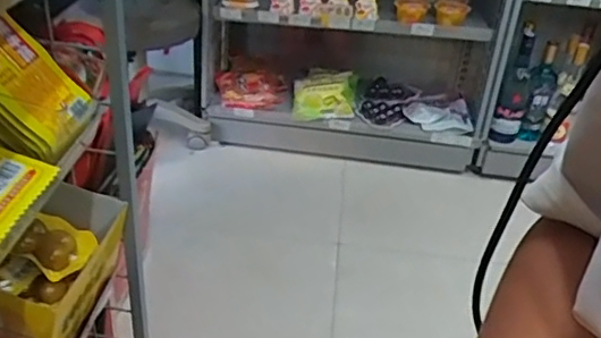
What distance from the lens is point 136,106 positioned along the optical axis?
114.9cm

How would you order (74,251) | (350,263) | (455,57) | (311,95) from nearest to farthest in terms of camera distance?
(74,251), (350,263), (311,95), (455,57)

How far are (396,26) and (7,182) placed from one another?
1319mm

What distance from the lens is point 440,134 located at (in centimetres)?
171.6

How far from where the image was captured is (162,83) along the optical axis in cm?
186.8

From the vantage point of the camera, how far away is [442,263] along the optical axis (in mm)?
1488

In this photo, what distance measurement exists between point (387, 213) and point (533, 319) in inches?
48.90

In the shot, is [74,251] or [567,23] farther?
[567,23]

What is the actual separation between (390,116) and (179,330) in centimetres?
80.0

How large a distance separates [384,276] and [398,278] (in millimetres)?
33

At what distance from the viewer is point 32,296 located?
1.707ft

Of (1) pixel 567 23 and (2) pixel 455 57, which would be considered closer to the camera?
(1) pixel 567 23

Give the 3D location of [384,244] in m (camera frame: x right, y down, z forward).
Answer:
(0.198, 0.176, 1.497)

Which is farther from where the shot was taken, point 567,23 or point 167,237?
point 567,23

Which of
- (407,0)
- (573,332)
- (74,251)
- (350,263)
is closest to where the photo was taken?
(573,332)

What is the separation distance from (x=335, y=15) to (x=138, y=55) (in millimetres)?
512

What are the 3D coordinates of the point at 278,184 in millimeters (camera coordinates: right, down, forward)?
(-58, 40, 1670)

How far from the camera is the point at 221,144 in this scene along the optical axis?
5.816 feet

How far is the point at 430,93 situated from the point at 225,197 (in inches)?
28.08

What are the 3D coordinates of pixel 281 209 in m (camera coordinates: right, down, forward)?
(-0.047, 0.101, 1.613)

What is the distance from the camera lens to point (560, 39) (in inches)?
66.13

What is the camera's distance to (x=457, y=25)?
5.139 feet

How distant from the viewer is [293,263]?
5.151 ft
